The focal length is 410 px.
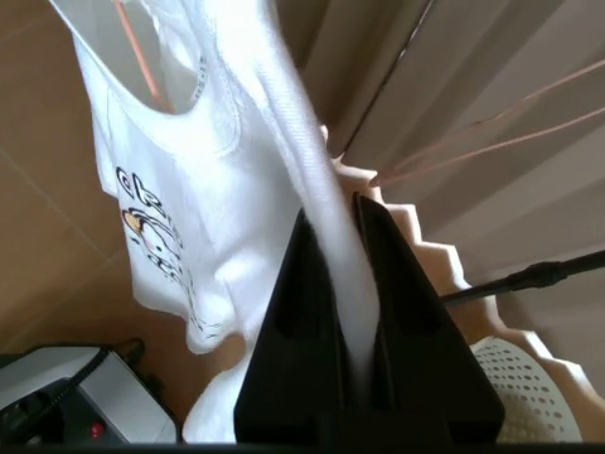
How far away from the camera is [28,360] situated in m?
0.90

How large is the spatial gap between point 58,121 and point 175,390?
911mm

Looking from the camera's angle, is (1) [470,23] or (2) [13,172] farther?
(2) [13,172]

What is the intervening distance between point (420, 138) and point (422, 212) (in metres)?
0.34

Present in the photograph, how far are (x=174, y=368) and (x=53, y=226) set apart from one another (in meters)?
0.54

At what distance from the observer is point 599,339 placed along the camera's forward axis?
117.5 cm

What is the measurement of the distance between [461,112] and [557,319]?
0.77m

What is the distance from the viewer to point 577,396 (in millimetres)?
1380

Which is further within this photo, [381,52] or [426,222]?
[426,222]

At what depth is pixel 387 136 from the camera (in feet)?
4.02

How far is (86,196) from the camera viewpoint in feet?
4.05

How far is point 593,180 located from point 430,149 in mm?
404

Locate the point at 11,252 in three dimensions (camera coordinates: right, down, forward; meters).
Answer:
(-0.802, 0.072, 1.125)

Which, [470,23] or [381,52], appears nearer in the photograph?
[470,23]

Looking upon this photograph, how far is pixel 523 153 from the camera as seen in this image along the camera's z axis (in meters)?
0.91

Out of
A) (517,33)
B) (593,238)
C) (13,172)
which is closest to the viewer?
(517,33)

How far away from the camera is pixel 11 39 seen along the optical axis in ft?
4.43

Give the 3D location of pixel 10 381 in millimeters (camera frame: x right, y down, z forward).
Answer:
(-633, 335, 879)

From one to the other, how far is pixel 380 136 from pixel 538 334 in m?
0.90

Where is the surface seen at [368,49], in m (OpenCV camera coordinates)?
(0.170, -0.450, 1.023)

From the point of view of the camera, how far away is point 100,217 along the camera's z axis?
1224 mm

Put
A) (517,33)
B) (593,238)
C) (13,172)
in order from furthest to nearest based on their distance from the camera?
(13,172) → (593,238) → (517,33)

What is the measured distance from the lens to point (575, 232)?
3.149 ft
